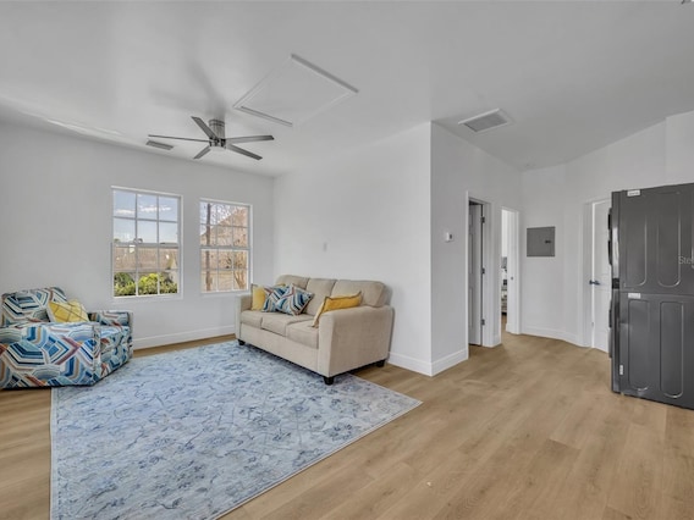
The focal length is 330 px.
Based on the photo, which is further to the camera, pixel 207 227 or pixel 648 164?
pixel 207 227

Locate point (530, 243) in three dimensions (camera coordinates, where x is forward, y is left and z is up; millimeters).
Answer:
(5330, -2867, 258)

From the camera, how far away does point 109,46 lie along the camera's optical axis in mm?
2170

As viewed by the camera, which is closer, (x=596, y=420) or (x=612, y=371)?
(x=596, y=420)

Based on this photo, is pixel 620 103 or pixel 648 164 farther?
pixel 648 164

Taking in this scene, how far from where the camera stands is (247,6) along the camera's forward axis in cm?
185

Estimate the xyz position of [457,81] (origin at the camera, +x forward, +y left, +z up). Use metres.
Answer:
(2.72, -0.89, 1.45)

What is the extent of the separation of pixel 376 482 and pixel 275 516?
574 millimetres

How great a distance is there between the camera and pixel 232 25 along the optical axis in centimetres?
199

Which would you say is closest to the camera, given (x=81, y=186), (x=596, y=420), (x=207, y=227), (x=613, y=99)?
(x=596, y=420)

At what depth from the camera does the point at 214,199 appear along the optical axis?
5043 mm

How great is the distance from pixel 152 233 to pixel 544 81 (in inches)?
189

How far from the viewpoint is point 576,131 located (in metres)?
3.83

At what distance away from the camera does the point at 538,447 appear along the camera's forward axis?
2.23 m

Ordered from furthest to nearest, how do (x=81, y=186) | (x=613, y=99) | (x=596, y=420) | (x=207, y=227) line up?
1. (x=207, y=227)
2. (x=81, y=186)
3. (x=613, y=99)
4. (x=596, y=420)

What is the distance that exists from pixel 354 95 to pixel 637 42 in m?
1.95

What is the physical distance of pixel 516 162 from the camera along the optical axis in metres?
4.96

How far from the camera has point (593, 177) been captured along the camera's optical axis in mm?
4576

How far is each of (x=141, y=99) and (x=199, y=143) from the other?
117 centimetres

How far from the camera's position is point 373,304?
376 centimetres

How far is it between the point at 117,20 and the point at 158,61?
1.34ft

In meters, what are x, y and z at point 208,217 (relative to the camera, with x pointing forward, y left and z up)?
(5.06, 2.17, 0.66)

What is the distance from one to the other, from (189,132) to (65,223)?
1.87m
